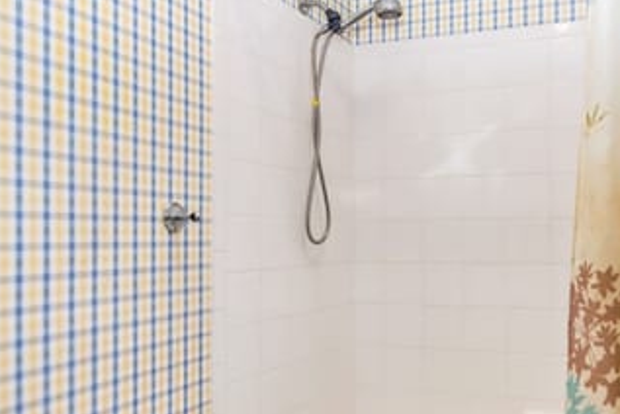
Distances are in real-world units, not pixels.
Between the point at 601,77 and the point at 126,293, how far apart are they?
111 centimetres

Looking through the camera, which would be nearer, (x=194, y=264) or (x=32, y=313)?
(x=32, y=313)

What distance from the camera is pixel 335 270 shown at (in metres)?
2.22

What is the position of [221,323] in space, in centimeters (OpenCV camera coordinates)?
(-22, 30, 170)

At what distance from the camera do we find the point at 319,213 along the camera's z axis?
2.14 meters

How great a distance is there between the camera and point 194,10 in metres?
1.66

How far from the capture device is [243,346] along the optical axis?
5.80 feet

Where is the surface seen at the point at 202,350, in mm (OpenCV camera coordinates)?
(-257, 359, 1648)

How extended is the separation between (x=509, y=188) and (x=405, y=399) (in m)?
0.83

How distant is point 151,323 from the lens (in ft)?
4.97

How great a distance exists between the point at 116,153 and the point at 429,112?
1.12 m

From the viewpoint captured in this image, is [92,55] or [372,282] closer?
[92,55]

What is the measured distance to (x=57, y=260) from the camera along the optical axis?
4.32ft

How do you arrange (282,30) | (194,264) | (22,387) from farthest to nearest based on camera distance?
(282,30)
(194,264)
(22,387)

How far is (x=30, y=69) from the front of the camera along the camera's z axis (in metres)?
1.30

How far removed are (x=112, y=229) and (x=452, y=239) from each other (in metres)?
1.13

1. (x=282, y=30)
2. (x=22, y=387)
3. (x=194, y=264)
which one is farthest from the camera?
(x=282, y=30)

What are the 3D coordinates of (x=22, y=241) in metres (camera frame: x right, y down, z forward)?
(-0.50, 0.07, 1.26)

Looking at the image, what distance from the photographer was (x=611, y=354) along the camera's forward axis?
1233 mm

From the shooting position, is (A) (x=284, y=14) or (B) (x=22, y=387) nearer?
(B) (x=22, y=387)

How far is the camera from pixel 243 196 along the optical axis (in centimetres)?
180

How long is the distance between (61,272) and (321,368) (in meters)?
1.03

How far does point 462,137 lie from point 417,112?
192 millimetres
